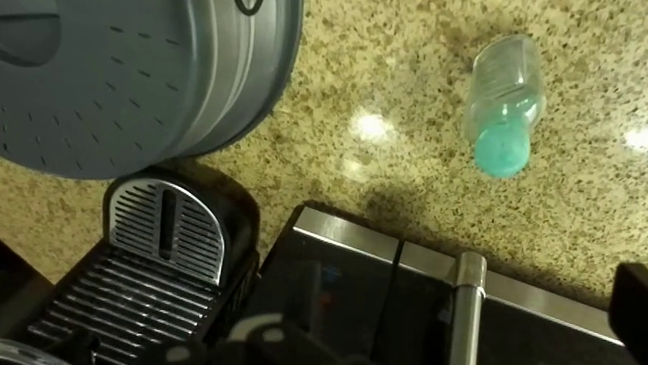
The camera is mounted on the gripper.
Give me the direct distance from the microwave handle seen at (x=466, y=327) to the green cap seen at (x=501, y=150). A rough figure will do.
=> 108 mm
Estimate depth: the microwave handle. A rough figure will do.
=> 289 mm
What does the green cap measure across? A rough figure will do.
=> 22 mm
